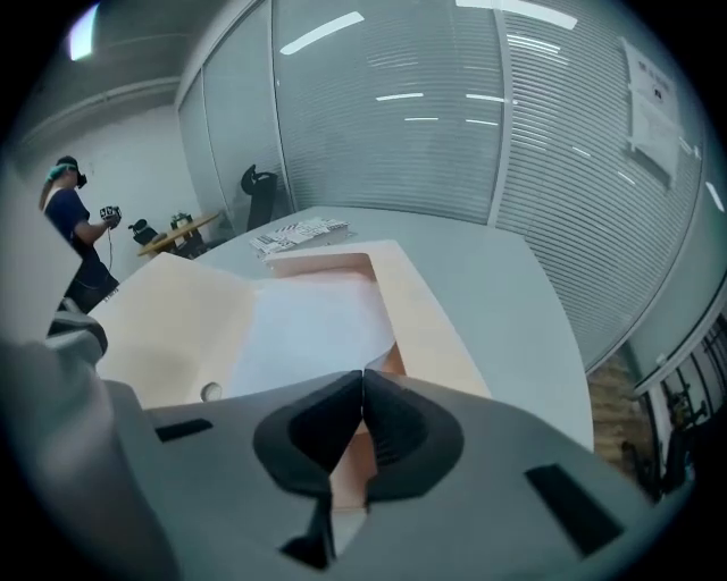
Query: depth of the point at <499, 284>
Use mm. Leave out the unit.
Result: 277
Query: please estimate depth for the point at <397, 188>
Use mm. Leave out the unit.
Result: 666
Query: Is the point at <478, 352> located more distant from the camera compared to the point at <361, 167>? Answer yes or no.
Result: No.
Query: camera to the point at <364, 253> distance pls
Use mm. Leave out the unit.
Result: 269
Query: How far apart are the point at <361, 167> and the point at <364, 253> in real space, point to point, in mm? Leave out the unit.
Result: 637
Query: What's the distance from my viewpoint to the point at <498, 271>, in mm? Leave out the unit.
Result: 309
